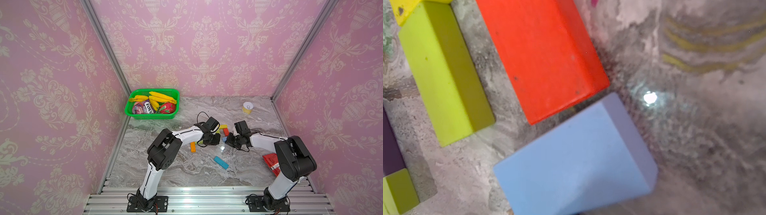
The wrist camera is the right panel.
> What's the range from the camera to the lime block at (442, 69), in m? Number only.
0.099
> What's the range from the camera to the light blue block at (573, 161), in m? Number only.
0.072
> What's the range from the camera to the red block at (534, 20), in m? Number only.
0.069
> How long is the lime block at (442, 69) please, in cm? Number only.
6.0
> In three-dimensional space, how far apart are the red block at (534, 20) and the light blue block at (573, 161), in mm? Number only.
44
